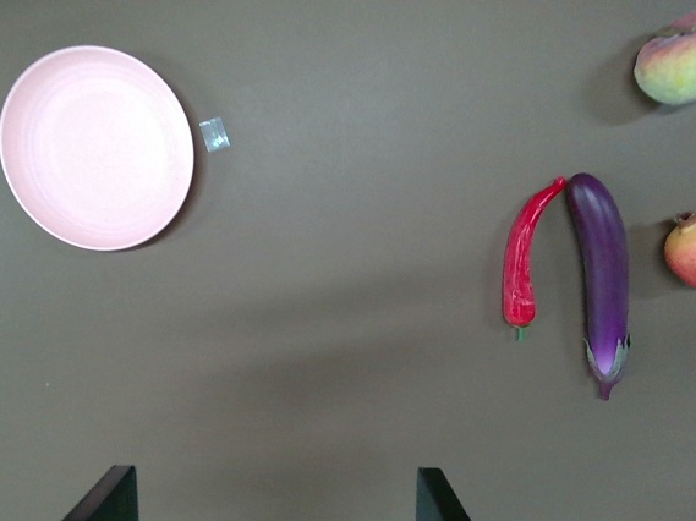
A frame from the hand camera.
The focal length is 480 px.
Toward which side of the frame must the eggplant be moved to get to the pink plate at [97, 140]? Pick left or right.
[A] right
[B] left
B
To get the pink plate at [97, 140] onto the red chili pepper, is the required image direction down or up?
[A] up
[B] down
B
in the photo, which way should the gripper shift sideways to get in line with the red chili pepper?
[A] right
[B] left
A
